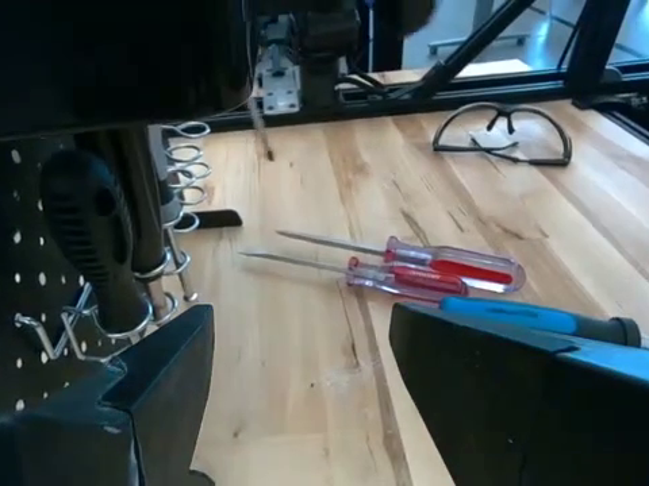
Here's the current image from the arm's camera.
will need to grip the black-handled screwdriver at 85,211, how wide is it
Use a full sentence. Edge to edge, the black-handled screwdriver at 85,211 spans 0.026 meters.
